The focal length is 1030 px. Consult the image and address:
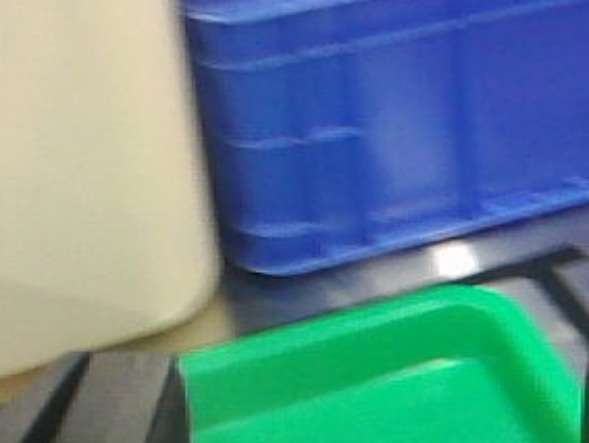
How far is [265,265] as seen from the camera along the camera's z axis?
1.906 ft

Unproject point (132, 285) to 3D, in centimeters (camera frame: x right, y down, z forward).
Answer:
(-8.2, 3.2, 53.5)

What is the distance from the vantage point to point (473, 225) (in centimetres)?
59.6

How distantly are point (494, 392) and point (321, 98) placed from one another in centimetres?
17.3

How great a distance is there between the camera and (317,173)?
55.8 centimetres

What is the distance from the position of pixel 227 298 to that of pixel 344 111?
0.124 meters

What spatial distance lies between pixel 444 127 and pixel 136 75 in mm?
179

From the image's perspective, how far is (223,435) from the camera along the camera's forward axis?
0.493 meters

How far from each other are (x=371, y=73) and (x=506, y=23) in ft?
0.259

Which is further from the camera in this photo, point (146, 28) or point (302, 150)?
point (302, 150)

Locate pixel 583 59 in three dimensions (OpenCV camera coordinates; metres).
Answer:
(0.162, -0.091, 0.562)

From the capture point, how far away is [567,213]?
1.983 ft

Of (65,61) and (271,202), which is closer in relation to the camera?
(65,61)

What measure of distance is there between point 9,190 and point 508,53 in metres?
0.266

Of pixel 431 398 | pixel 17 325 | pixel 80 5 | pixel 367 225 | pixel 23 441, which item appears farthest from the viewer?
pixel 367 225

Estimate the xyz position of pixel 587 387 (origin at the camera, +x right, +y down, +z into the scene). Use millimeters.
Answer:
(31, 18, 108)

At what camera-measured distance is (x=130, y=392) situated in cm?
10.8

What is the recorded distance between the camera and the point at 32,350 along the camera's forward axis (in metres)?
0.539

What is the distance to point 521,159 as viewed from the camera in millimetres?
588

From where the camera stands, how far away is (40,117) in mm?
468

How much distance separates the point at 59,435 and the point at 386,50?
0.447m

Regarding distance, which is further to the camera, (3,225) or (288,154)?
(288,154)

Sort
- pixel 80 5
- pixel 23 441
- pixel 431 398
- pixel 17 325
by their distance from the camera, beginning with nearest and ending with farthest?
pixel 23 441 < pixel 80 5 < pixel 431 398 < pixel 17 325
